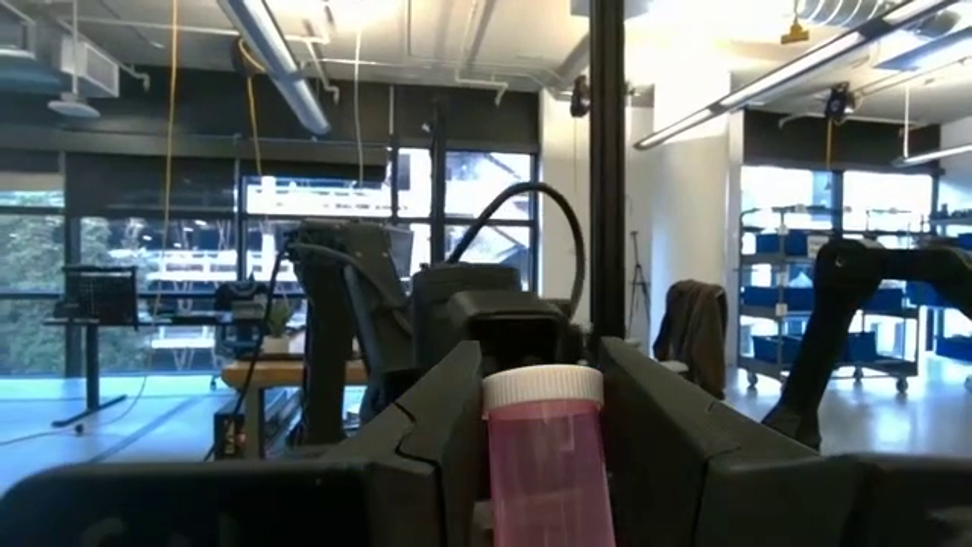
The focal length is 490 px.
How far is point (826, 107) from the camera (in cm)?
470.3
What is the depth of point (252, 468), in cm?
3.5
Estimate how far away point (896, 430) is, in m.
3.468
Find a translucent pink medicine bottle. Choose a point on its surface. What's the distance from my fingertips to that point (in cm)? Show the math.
Where the fingertips would meet: pixel (536, 364), depth ≈ 11.0 cm
Translucent pink medicine bottle: pixel (544, 397), depth ≈ 9.2 cm
Ahead = object depth − fingertip depth = 9.2 − 11.0 = -1.8 cm
Right of the fingertips ≈ 0.0 cm
Down from the fingertips ≈ 0.3 cm
Distance = √(ahead² + right² + down²) = √((-1.8)² + 0.0² + 0.3²) = 1.8 cm
